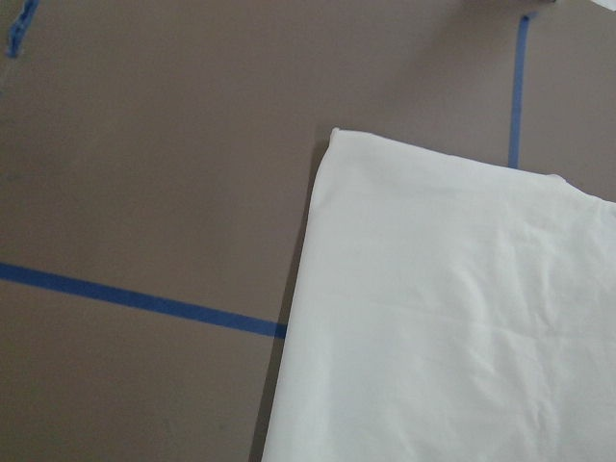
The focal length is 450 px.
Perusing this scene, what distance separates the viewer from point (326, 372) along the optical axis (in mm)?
302

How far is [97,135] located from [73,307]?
0.116 metres

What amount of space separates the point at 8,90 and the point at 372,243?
272 millimetres

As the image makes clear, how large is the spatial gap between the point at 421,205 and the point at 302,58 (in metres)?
0.152

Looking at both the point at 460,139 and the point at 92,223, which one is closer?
the point at 92,223

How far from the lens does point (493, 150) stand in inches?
15.33

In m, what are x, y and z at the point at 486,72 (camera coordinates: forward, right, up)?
(0.406, 0.162, 0.146)

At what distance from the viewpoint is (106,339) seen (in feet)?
0.914

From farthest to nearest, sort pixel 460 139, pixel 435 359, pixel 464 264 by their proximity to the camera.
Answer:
pixel 460 139, pixel 464 264, pixel 435 359

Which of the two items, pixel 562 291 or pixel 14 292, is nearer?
pixel 14 292

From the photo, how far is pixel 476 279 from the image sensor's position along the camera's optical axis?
35.7cm

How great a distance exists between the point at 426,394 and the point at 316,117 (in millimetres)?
222

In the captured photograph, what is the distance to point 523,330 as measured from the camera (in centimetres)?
35.3

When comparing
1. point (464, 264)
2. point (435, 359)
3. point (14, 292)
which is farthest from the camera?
point (464, 264)

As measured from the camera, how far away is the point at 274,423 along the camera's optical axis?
28.6 cm

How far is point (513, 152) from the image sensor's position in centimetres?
39.5

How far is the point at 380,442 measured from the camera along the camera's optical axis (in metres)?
0.302

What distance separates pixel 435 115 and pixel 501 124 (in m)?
0.066

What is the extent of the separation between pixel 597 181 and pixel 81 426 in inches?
18.03

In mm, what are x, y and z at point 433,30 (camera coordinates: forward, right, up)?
(402, 112, 183)

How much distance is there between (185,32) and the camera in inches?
13.34

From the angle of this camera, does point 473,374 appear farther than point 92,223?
Yes

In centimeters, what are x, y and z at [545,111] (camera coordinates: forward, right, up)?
(41.5, 22.0, 11.4)
